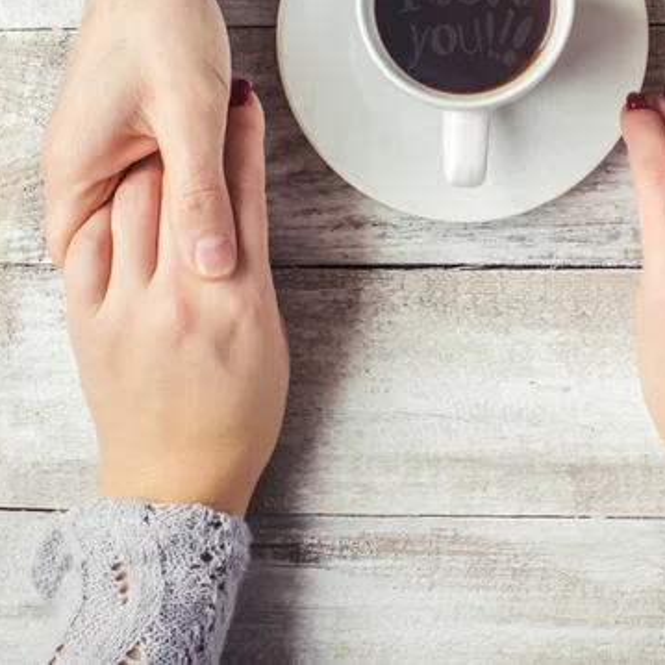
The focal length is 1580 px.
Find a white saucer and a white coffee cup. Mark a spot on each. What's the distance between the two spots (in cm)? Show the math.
White saucer: at (414, 128), depth: about 62.5 cm
White coffee cup: at (469, 106), depth: about 57.6 cm
Offset in the image plane: about 2.4 cm
Depth offset = 62.5 - 57.6 = 4.9 cm
Total distance = sqrt(offset in the image plane^2 + depth offset^2) = sqrt(2.4^2 + 4.9^2) = 5.5 cm
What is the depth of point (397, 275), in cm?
64.8
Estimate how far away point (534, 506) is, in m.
0.642
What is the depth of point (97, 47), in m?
0.599
